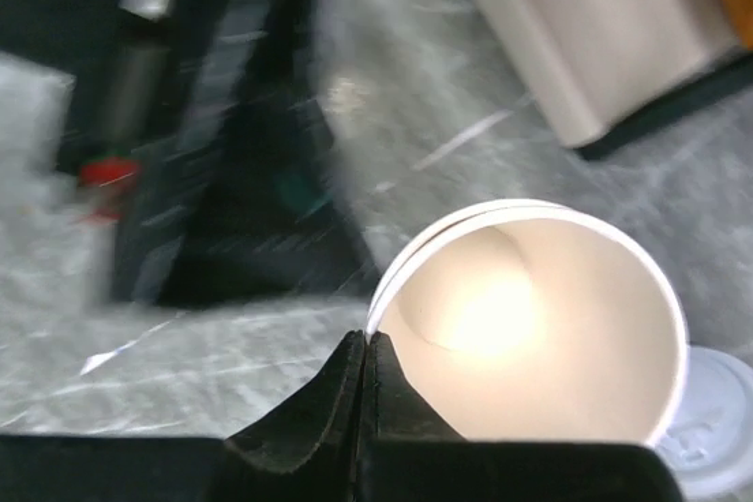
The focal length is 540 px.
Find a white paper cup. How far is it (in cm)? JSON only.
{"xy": [532, 321], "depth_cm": 19.6}
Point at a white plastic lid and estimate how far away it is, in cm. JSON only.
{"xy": [718, 446], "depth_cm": 32.4}
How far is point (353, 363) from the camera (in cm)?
11.6
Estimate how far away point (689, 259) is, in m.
0.33
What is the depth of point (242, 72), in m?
0.10
